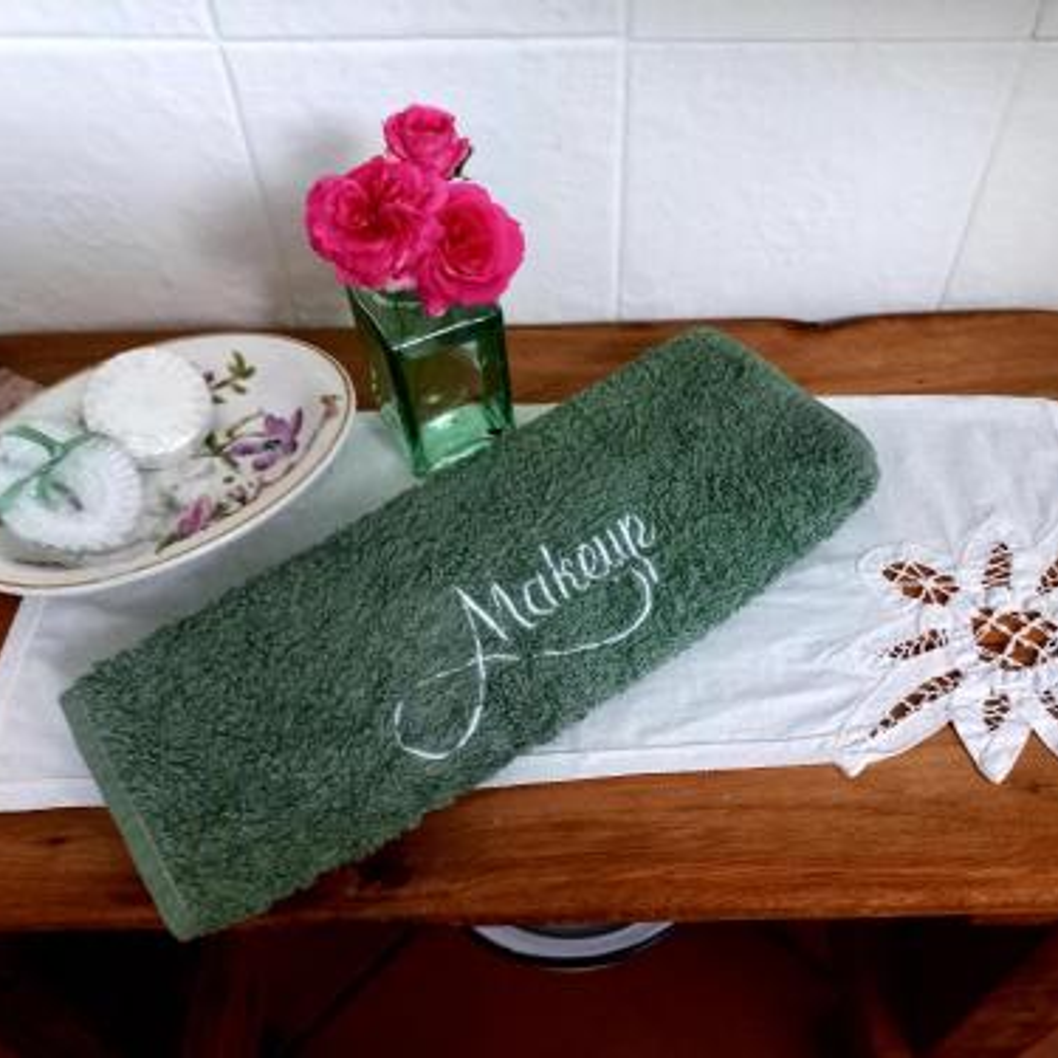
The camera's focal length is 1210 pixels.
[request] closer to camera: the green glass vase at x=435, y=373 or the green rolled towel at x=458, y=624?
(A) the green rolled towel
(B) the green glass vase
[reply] A
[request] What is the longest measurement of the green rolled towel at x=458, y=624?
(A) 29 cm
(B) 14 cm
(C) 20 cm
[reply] A
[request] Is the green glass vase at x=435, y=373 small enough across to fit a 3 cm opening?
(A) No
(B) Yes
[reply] A
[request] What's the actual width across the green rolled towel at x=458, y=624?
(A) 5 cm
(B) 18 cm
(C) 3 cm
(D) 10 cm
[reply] D
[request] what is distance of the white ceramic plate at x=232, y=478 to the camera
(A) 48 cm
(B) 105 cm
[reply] A
